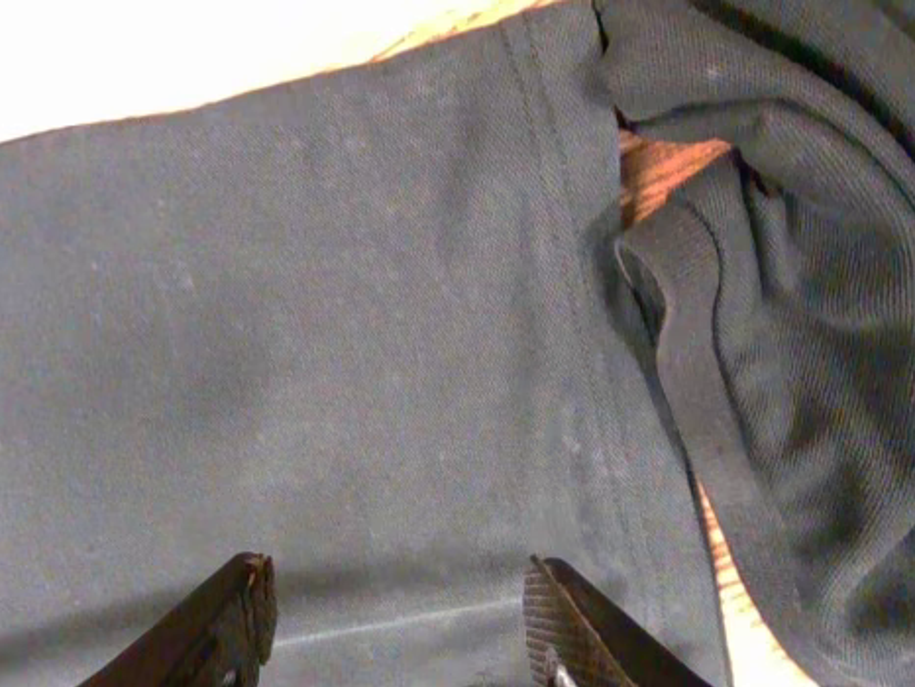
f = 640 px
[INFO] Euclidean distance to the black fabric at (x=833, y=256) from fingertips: 113 millimetres
